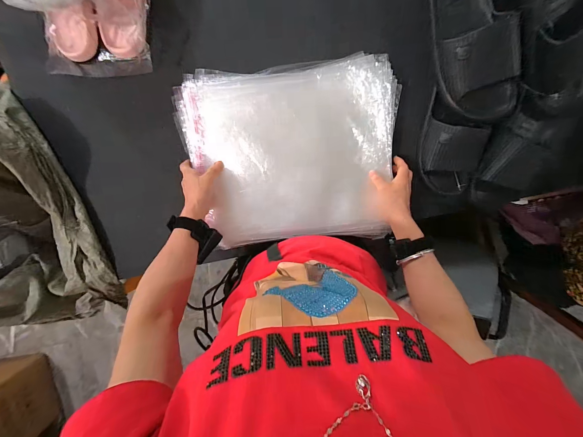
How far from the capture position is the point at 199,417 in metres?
0.180

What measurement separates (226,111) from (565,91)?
63.9 centimetres

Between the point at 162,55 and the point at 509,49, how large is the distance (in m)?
0.615

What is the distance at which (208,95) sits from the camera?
486mm

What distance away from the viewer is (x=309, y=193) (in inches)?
20.77

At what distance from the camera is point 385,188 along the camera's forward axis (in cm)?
46.5

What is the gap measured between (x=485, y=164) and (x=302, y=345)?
0.526 meters

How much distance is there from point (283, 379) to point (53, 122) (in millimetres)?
664

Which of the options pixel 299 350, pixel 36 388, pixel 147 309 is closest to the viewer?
pixel 299 350

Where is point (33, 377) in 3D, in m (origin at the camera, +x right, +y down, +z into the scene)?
(-1.290, 0.795, 1.287)

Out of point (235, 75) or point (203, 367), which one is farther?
point (235, 75)

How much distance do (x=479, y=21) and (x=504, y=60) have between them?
0.251 feet

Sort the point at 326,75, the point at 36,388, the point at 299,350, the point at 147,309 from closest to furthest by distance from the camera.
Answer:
the point at 299,350 < the point at 147,309 < the point at 326,75 < the point at 36,388

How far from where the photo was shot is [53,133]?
0.532 metres

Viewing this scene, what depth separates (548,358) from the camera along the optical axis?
132.8 cm

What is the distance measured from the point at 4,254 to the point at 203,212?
67.0 centimetres

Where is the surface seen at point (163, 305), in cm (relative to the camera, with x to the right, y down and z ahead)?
(-16.9, 11.6, 34.0)

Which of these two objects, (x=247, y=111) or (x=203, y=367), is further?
(x=247, y=111)

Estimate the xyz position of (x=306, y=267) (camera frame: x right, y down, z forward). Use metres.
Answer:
(0.020, 0.063, 0.331)

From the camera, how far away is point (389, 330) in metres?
0.214

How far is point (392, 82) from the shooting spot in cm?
46.4

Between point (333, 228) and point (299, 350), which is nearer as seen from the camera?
point (299, 350)

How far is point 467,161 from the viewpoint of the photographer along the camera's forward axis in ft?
1.677
